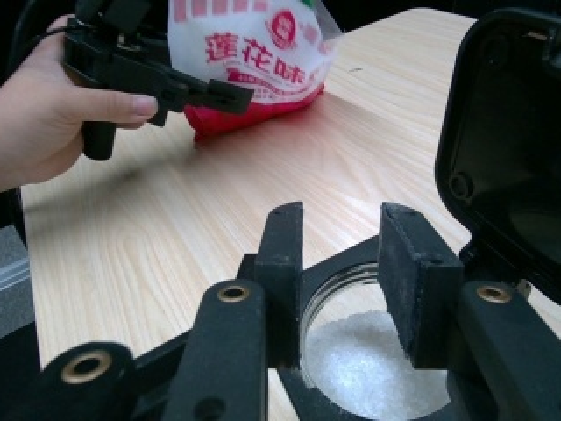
How far do you reckon the surface at column 414, row 95 is from the surface at column 230, row 200? Give it in cm. Answer in JSON.
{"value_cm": 22.6}
How far do you reckon the surface at column 46, row 299 is from the surface at column 16, row 153? Give it in cm. Answer in JSON.
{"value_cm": 10.4}
How far do you reckon the surface at column 479, row 385 is from the surface at column 525, row 213? Give it in cm. Answer in JSON.
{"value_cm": 6.8}
I'm trying to figure out if the surface at column 16, row 153 or the surface at column 525, row 213 is closer to the camera. Which? Answer in JSON.
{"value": "surface at column 525, row 213"}
What's the camera depth reading for the surface at column 414, row 95? Give it in cm. Answer in JSON.
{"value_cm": 39.0}
